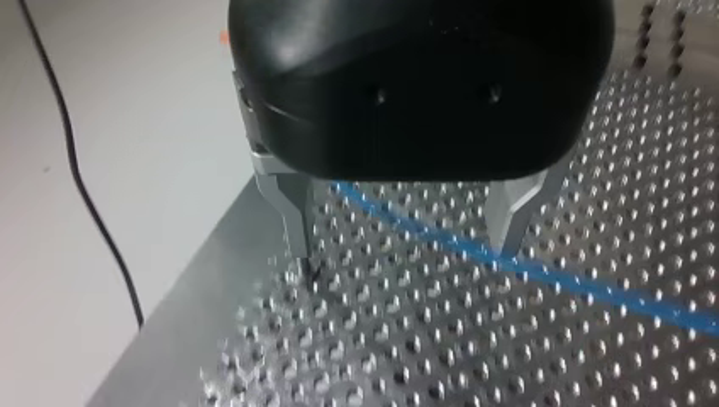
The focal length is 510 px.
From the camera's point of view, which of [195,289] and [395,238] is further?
[395,238]

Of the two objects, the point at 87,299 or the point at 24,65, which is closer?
the point at 87,299

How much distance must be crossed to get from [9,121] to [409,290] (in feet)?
4.763

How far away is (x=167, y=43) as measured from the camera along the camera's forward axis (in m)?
1.494

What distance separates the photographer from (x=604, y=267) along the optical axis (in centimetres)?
34.0

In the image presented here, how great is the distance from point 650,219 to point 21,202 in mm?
1301

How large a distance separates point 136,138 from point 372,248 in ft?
3.596

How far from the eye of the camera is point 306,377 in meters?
0.289

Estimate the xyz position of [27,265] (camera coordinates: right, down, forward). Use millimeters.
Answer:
(-715, 97, 1094)

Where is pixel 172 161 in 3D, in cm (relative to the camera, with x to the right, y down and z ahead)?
(-45.8, -13.7, 122.5)

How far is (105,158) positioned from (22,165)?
0.776 ft

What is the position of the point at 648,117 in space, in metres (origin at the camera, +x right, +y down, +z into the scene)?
(0.231, -0.083, 0.422)

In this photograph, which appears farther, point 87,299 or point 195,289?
point 87,299

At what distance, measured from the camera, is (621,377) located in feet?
0.961

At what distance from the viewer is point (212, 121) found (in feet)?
4.315

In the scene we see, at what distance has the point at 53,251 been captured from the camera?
111.7 centimetres

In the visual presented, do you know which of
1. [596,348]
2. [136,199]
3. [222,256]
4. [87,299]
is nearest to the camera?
[596,348]

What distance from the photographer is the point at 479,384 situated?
0.948 feet

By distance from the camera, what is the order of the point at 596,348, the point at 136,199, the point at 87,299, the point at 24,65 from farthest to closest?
the point at 24,65 → the point at 136,199 → the point at 87,299 → the point at 596,348

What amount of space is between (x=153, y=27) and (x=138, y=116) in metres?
0.390

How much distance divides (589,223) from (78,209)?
1.160 meters

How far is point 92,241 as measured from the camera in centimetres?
113.4

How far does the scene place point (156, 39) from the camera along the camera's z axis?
1501mm
